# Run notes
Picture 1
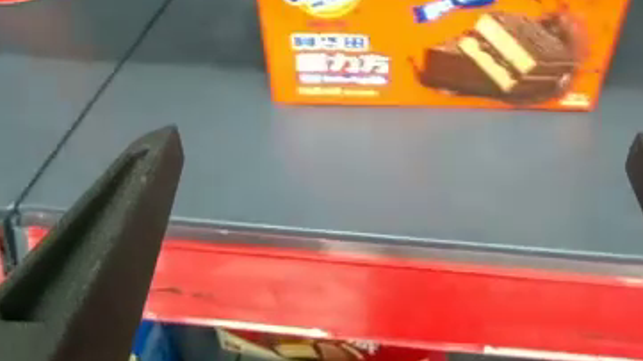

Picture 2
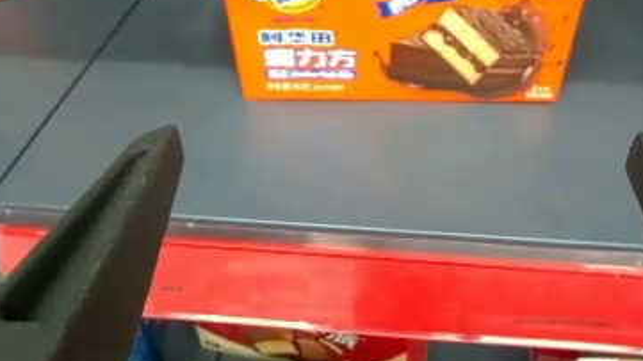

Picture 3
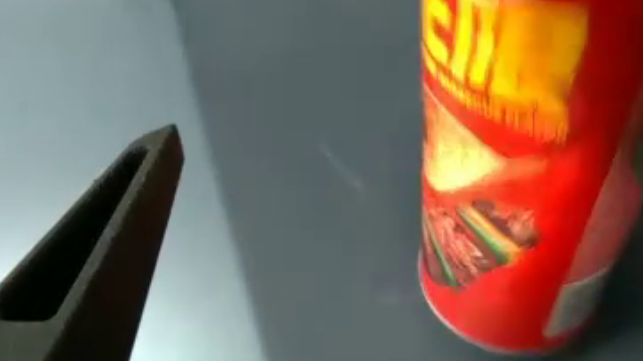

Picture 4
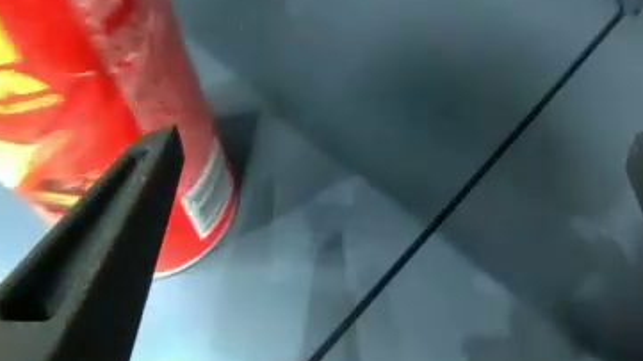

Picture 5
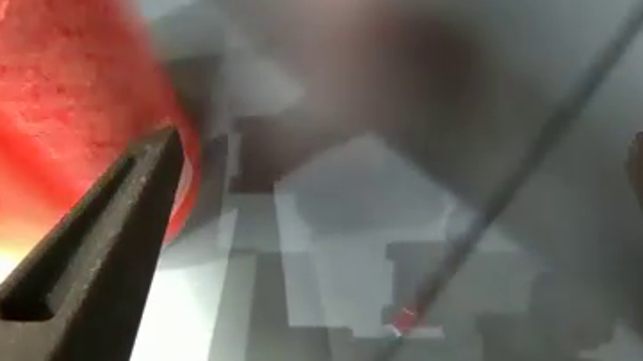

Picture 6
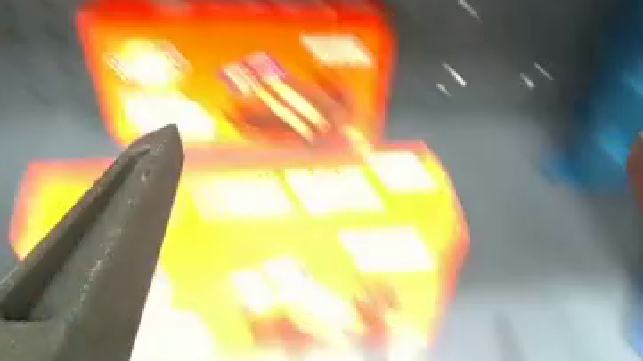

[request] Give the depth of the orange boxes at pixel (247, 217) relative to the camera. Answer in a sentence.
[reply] The depth is 26.8 cm.
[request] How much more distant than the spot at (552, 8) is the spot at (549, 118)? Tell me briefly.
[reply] Roughly 6.8 cm farther from the camera.
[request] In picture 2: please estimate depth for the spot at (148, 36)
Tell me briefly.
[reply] Around 39.2 cm.
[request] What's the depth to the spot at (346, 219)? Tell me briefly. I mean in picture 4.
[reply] Close to 24.8 cm.
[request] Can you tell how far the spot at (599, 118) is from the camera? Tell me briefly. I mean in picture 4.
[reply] Looks like 27.6 cm.
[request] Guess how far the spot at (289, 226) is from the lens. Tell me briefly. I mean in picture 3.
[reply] Around 25.3 cm.
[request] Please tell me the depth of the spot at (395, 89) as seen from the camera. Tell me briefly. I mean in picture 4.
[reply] 28.1 cm from the camera.
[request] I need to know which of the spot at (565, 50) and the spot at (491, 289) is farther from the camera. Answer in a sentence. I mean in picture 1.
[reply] It would be the spot at (565, 50).
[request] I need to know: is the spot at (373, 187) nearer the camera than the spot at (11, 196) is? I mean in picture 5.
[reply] No
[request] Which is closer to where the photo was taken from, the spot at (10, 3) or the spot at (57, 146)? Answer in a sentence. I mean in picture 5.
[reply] The spot at (10, 3) is the nearer one.
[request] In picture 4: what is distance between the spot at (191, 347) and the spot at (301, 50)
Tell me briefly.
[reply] roughly 14.9 cm
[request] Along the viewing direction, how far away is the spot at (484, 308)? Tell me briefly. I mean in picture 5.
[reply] About 18.2 cm.
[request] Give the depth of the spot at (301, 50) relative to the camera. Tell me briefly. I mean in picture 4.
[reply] About 29.0 cm from the camera.
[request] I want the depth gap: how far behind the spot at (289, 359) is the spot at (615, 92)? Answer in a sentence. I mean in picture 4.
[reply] I'd say 6.3 cm.
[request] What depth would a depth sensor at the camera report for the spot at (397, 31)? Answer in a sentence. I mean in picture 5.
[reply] It's roughly 21.9 cm from the lens.
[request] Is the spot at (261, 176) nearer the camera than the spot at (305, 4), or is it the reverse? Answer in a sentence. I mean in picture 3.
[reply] The spot at (261, 176) is closest.
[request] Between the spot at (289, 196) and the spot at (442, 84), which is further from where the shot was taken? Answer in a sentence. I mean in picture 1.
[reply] It would be the spot at (442, 84).
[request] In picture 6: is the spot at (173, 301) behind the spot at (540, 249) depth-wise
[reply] No
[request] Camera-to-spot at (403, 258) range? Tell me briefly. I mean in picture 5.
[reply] 18.6 cm.
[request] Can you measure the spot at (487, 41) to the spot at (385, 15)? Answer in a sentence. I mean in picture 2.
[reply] They're about 5.9 cm apart.
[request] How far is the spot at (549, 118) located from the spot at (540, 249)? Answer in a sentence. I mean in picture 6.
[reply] It comes to 14.7 cm.
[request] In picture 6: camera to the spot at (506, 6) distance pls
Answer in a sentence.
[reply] It's about 41.4 cm away.
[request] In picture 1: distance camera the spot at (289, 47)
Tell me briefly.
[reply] About 31.3 cm.
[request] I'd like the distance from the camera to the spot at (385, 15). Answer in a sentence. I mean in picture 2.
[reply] The depth is 30.3 cm.
